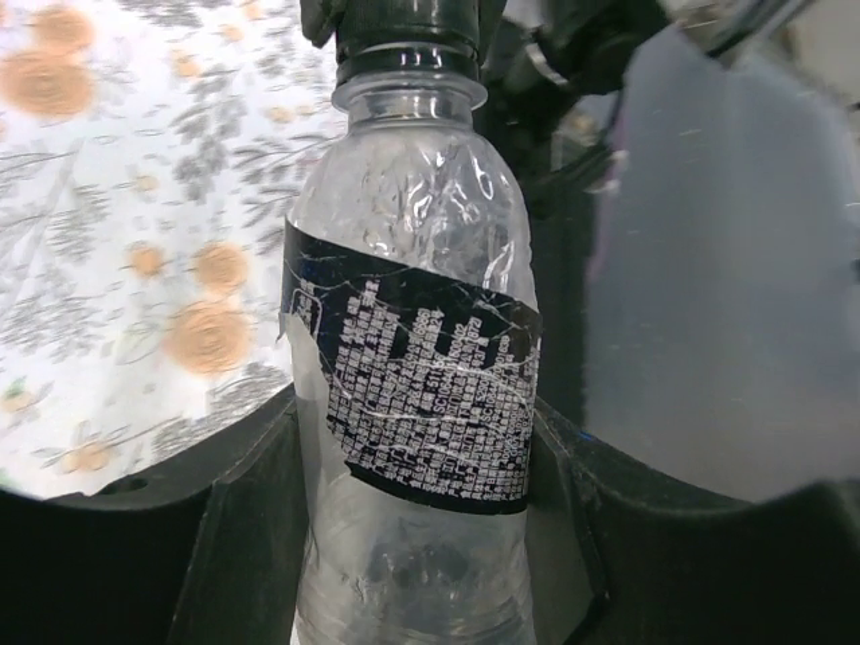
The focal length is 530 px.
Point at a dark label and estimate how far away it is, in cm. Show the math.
Location: (427, 355)
Opposite edges: (367, 483), (436, 274)
Size in the image = √((436 − 367)² + (483 − 274)²) = 220 px
True size ≈ 3.9 cm
Depth = focal length × true size ÷ size in the image = 530 × 3.9 ÷ 220 = 9.4 cm
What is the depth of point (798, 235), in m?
0.569
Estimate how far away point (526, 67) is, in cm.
37.5
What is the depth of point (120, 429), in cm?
25.2
